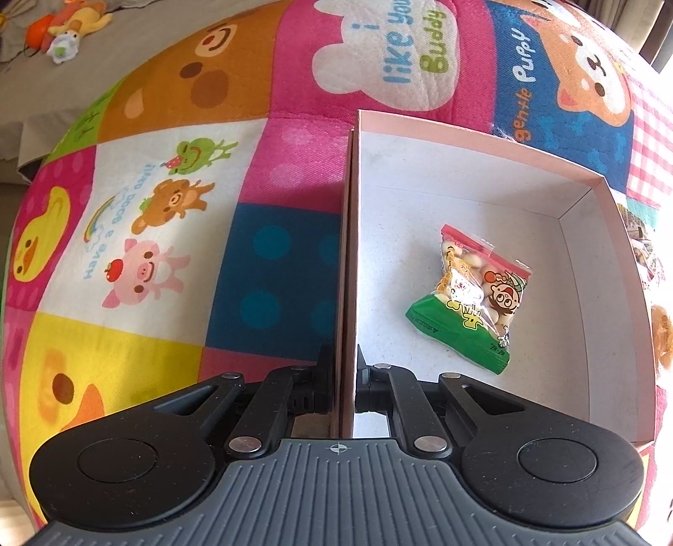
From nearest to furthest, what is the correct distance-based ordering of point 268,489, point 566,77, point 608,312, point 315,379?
point 268,489 < point 315,379 < point 608,312 < point 566,77

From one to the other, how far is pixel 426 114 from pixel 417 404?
9.12 inches

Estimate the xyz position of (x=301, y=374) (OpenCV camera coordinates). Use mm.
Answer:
(-12, 32, 100)

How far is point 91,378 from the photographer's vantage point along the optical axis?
0.485ft

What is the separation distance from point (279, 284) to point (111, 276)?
0.124m

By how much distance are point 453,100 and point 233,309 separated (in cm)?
23.2

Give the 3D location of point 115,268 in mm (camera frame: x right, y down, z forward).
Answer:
(-156, -7, 180)

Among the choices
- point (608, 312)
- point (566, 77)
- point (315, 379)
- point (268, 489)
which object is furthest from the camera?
point (566, 77)

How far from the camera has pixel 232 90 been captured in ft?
0.726

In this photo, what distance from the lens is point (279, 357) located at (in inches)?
6.42

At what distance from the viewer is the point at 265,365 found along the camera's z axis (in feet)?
0.528

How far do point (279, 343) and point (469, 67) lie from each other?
263 millimetres

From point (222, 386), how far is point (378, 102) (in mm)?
234

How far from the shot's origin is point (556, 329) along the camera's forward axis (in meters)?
0.170

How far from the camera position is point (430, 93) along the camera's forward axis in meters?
0.219

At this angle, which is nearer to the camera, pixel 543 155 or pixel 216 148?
pixel 543 155

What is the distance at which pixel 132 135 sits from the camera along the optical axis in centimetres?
22.9

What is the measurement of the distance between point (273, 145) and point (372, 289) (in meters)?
0.132

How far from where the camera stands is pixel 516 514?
0.116 feet

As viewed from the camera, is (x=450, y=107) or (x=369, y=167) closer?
(x=369, y=167)

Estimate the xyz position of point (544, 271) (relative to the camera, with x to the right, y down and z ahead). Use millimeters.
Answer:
(143, -6, 186)

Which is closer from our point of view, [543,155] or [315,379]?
[315,379]

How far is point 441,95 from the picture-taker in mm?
219
